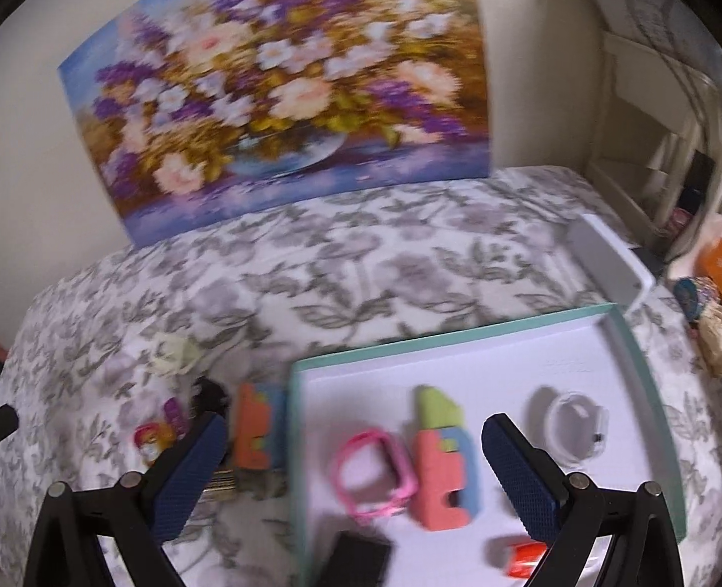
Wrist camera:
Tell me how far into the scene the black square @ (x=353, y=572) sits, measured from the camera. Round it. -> About 12 centimetres
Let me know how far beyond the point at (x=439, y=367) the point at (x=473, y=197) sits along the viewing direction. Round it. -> About 14 centimetres
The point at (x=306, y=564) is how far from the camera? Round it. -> About 15 centimetres
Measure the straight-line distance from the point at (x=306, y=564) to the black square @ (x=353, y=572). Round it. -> About 5 centimetres
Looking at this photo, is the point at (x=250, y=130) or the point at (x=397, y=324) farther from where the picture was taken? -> The point at (x=250, y=130)
